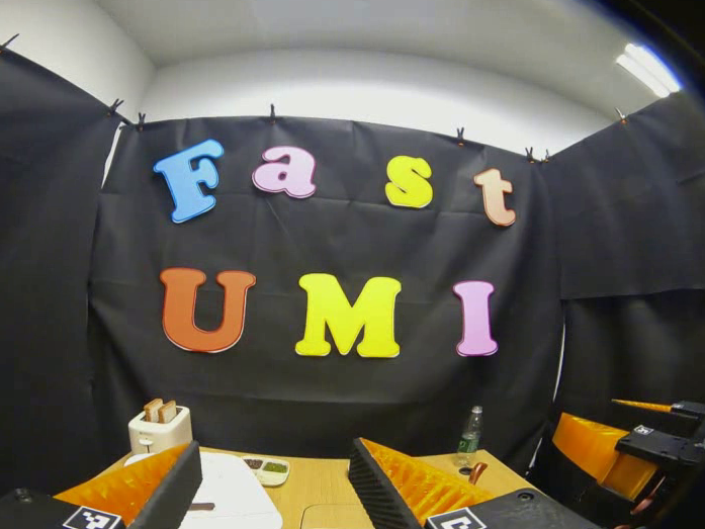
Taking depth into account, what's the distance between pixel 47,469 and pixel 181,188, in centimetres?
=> 116.1
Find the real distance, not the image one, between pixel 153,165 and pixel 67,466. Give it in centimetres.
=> 123.3
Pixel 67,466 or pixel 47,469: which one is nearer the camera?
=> pixel 47,469
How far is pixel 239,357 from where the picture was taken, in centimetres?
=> 91.0
